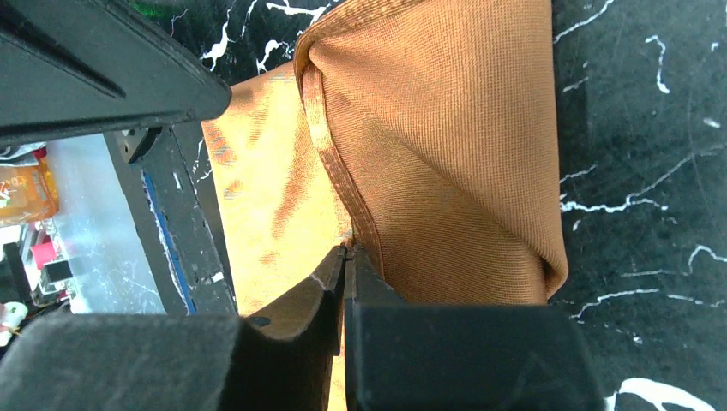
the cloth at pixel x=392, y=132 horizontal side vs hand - Right.
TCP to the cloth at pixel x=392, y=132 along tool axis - 0.007 m.
